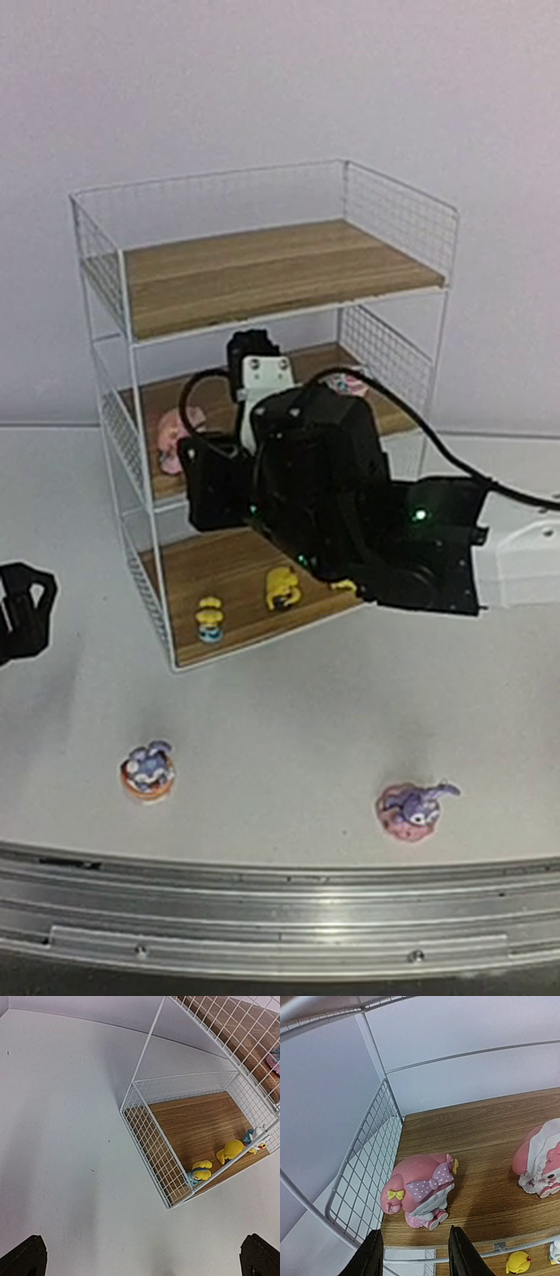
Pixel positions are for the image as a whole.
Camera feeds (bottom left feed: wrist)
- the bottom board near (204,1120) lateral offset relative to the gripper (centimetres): right 12.4
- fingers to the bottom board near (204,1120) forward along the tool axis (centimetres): 37.4
